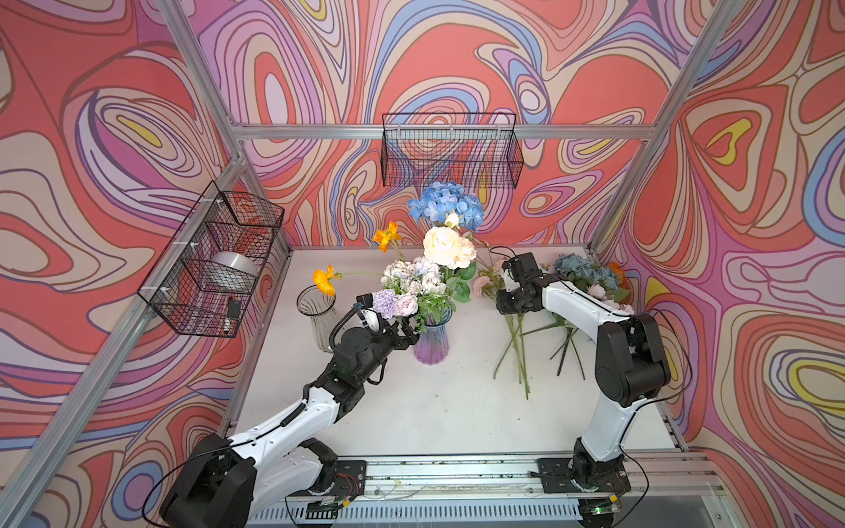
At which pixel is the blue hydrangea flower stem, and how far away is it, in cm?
(439, 200), 68.8 cm
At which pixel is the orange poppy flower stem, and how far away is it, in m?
(386, 237), 0.696 m
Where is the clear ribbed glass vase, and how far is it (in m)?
(320, 305), 0.846 m
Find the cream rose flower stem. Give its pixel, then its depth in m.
(447, 249), 0.638 m
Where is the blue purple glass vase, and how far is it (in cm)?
(431, 346), 88.2 cm
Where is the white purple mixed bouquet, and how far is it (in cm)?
(414, 288), 70.3 cm
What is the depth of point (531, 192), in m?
1.122
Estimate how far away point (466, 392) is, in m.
0.881
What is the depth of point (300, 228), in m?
1.207
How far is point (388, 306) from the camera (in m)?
0.668
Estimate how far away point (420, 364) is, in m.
0.924
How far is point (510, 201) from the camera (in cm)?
115.0
